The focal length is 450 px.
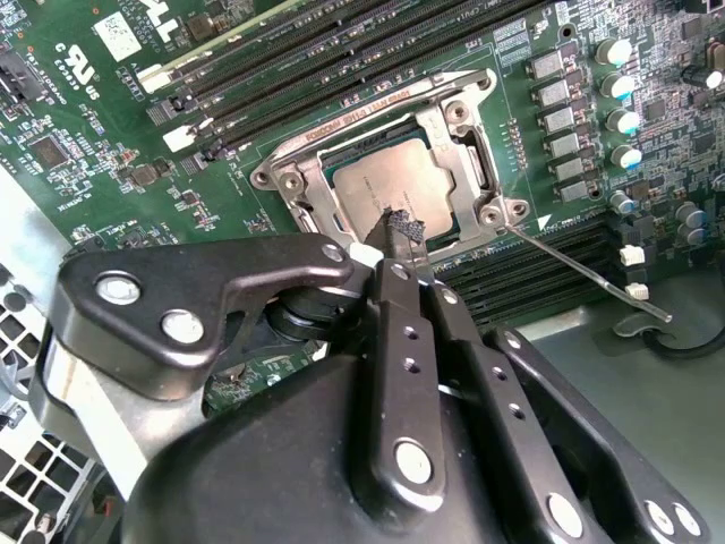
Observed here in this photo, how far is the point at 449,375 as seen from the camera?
10.1 cm

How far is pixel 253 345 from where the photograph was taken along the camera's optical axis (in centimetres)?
10.9

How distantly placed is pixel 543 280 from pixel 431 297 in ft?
0.365

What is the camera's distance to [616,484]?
8.3cm

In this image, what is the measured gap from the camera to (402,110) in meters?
0.169

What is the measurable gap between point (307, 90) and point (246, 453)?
0.451ft

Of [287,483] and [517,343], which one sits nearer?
[287,483]

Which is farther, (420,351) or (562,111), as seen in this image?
(562,111)

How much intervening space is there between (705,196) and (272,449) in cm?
21.0

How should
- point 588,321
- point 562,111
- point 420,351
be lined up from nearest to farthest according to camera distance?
point 420,351 → point 562,111 → point 588,321

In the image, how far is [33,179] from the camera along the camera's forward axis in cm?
18.6

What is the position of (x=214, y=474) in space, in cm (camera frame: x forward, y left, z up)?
(5.7, 1.9, -2.6)

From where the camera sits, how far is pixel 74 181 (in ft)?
0.611

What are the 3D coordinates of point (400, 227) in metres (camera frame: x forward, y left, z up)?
(0.151, -0.013, 0.014)

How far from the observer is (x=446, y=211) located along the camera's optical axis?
18.4 cm

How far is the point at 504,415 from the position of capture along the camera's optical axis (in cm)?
8.1

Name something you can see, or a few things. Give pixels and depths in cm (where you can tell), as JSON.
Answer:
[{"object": "thin wire locking lever", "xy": [589, 273]}, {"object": "cpu cover", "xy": [466, 133], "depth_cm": 17.3}]
